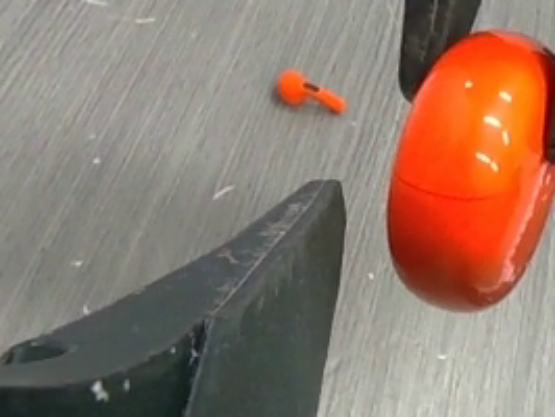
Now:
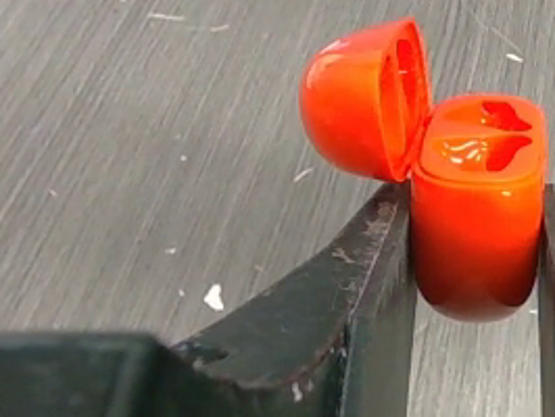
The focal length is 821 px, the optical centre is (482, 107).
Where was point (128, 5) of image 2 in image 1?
out of view
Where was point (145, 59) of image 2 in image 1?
[60, 44]
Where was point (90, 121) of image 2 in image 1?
out of view
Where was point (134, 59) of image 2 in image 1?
[49, 43]
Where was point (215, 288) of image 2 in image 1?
hidden
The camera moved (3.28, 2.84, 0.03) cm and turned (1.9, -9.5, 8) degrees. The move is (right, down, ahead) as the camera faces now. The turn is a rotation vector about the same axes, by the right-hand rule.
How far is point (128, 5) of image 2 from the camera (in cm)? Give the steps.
Same point in image 1: out of view, so can't triangulate
Depth by eye ≈ 39.4 cm
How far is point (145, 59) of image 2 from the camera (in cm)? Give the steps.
Same point in image 1: (60, 44)
Lens distortion: small
Without the rotation = (60, 44) rotated by (-1.9, 9.5, -8) degrees = (217, 121)
Shift in x = 217 − 145 = 72 px
Pixels from centre = 217 − 482 = -265 px
Depth = (focal length × move right − pixels from centre × move ahead) ÷ shift = (821 × 3.28 − (-265) × 0.03) ÷ 72 = (2692.88 − (-7.95)) ÷ 72 = 2700.83 ÷ 72 = 37.5 cm
